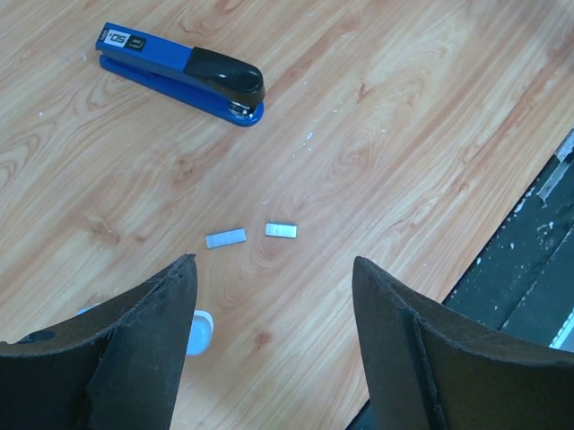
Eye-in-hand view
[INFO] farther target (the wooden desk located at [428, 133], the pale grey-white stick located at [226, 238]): The wooden desk
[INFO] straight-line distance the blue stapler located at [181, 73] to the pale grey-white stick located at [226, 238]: 14.6 cm
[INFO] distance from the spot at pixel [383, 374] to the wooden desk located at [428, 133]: 35.2 cm
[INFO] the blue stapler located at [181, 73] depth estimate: 31.3 cm
